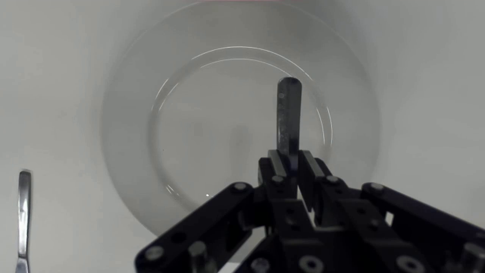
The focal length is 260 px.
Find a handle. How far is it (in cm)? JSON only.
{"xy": [289, 110], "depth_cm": 16.4}
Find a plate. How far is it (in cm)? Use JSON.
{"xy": [212, 95], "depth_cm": 24.6}
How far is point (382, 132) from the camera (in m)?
0.26
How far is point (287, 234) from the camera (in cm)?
8.3
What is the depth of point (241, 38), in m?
0.23
